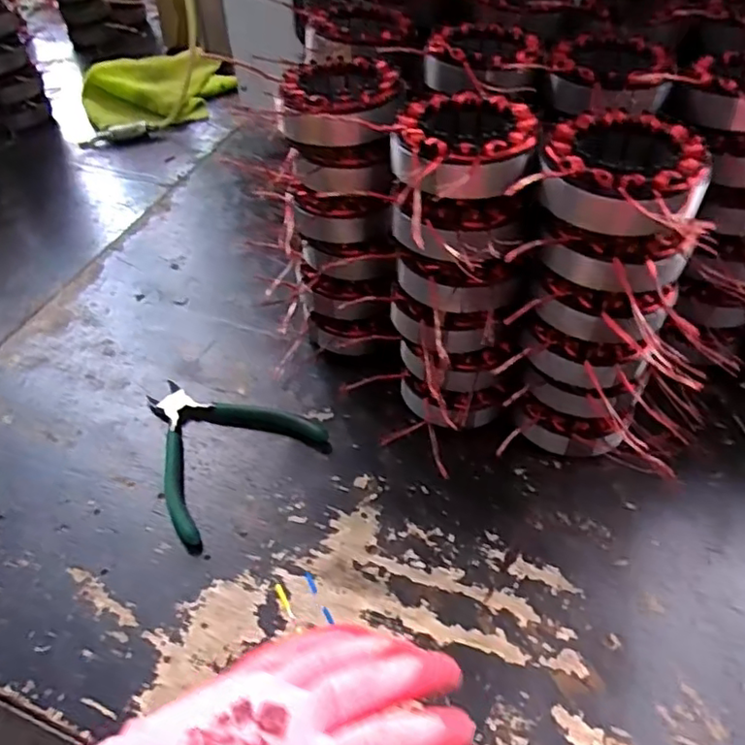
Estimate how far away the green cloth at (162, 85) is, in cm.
89.4
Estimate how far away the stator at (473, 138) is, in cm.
38.0
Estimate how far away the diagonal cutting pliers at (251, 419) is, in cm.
48.9
